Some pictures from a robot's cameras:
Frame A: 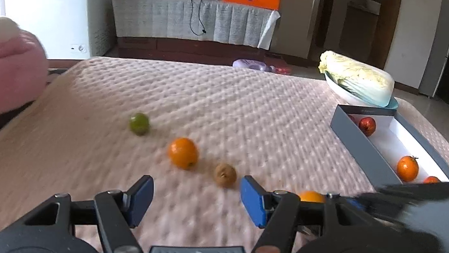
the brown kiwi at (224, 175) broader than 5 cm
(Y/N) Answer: N
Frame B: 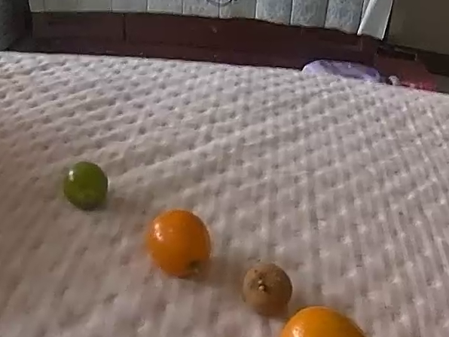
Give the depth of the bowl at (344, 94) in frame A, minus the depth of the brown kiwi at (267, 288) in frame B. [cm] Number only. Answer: 16.4
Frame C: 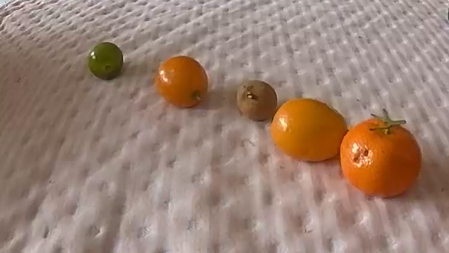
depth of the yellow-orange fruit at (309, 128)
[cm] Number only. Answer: 22.1
